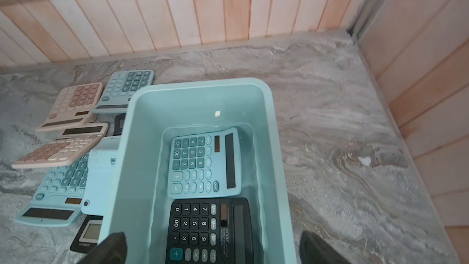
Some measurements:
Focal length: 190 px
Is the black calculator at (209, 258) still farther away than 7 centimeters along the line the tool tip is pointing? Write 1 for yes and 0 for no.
1
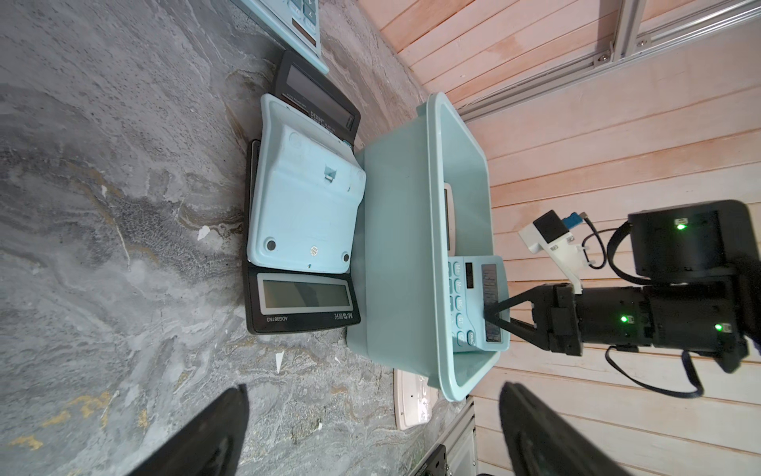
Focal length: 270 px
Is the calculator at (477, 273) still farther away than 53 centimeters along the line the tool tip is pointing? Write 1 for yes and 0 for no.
0
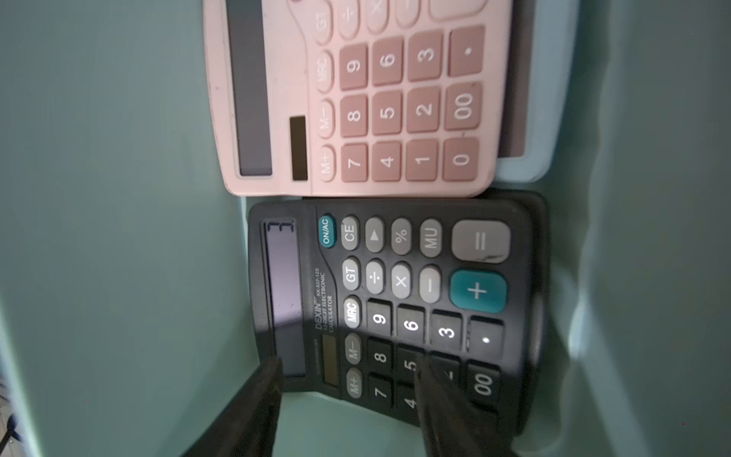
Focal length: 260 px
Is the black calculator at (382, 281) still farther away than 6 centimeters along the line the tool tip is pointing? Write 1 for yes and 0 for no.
0
